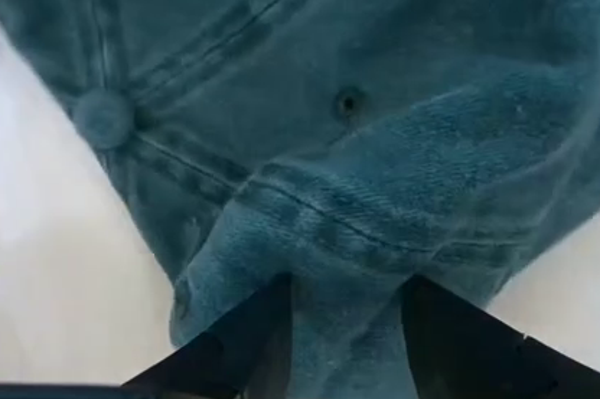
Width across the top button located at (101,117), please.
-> 1.7 centimeters
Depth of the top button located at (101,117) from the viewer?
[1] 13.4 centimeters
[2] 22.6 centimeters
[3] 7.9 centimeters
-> 1
